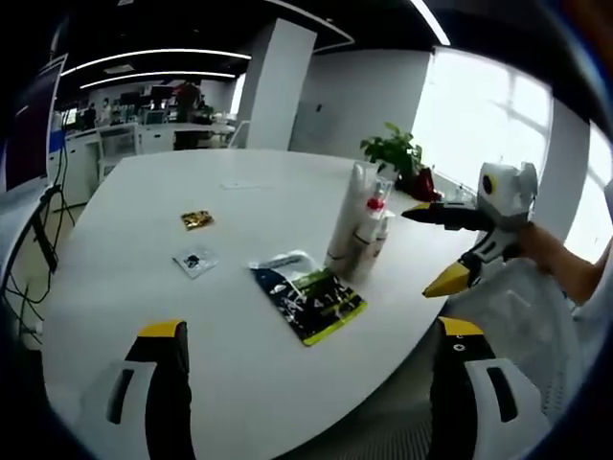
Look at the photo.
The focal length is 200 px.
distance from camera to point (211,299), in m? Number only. 0.234
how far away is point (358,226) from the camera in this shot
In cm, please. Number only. 29.4
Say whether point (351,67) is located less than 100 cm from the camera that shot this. No
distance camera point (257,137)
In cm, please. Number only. 265.6
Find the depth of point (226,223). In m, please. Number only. 0.393
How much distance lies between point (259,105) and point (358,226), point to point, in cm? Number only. 283.0
